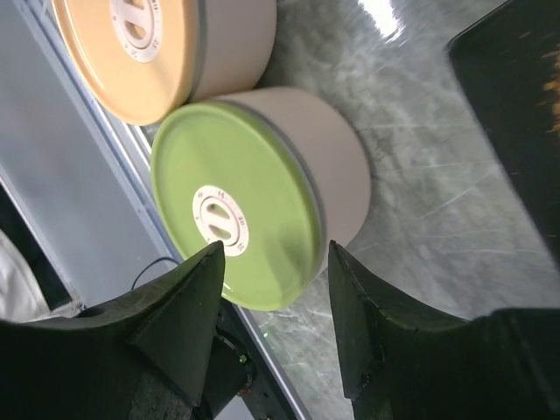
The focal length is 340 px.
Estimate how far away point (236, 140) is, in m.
0.155
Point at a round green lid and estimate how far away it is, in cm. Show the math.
Position in the image: (230, 185)
Edges: (187, 105), (286, 303)
Span in the image = √((286 - 187)² + (303 - 105)²) = 221 px
Actual span ≈ 11.2 cm
Distance from the camera = focal length × actual span / span in the image = 340 × 11.2 / 221 = 17.2 cm
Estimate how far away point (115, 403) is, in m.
0.063
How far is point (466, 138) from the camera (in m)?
0.163
